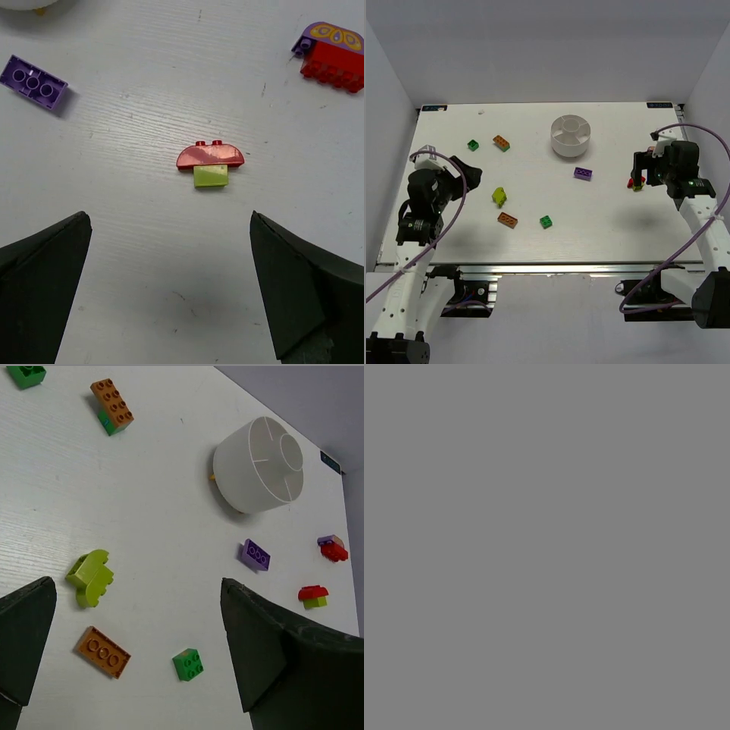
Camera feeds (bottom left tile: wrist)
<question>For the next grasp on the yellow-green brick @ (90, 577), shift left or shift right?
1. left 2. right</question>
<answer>1</answer>
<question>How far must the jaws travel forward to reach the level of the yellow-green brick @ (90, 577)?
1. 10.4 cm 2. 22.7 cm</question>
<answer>1</answer>
